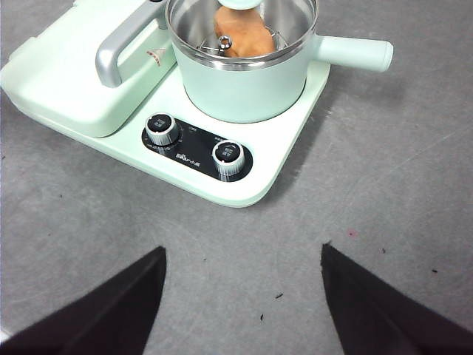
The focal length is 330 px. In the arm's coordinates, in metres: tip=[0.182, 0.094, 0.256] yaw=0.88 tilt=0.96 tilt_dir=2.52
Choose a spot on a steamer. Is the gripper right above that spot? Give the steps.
Steamer: at (244, 89)
Where the gripper would land: (264, 345)
Gap right in the picture ~ -0.011 m
Gap up in the picture ~ 0.219 m
Picture right, in the arm's axes = (cos(yaw), sin(yaw)) = (cos(0.88), sin(0.88)) = (0.637, 0.771)
Picture up, in the arm's axes = (-sin(yaw), cos(yaw)) = (-0.771, 0.637)
Move = gap right * picture right + gap up * picture up = -0.011 * (0.637, 0.771) + 0.219 * (-0.771, 0.637) = (-0.176, 0.131) m
New position = tip + move = (0.182, 0.094) + (-0.176, 0.131) = (0.006, 0.225) m
Distance to move = sqrt((-0.176)**2 + 0.131**2) = 0.219 m
Lined up (within 0.02 m)? 0.219 >= 0.02, so no
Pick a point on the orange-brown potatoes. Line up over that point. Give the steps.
Orange-brown potatoes: at (244, 33)
Where the gripper would land: (264, 345)
Gap right in the picture ~ -0.009 m
Gap up in the picture ~ 0.271 m
Picture right, in the arm's axes = (cos(yaw), sin(yaw)) = (cos(0.88), sin(0.88)) = (0.637, 0.771)
Picture up, in the arm's axes = (-sin(yaw), cos(yaw)) = (-0.771, 0.637)
Move = gap right * picture right + gap up * picture up = -0.009 * (0.637, 0.771) + 0.271 * (-0.771, 0.637) = (-0.215, 0.166) m
New position = tip + move = (0.182, 0.094) + (-0.215, 0.166) = (-0.033, 0.260) m
Distance to move = sqrt((-0.215)**2 + 0.166**2) = 0.272 m
Already lined up (within 0.02 m)? 0.272 >= 0.02, so no
